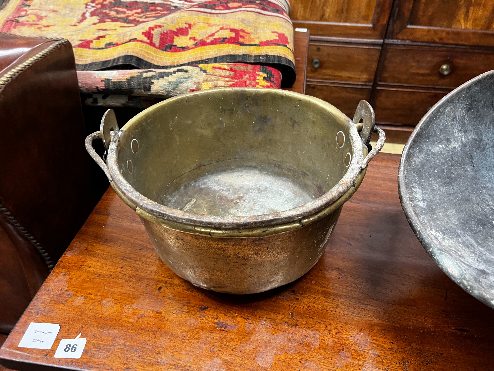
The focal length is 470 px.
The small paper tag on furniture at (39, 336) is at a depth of 518 millimeters.
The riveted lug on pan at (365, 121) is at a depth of 555 millimeters.
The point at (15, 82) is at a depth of 551 millimeters.
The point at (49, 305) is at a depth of 546 millimeters.
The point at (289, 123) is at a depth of 683 millimeters.
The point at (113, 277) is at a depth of 580 millimeters.
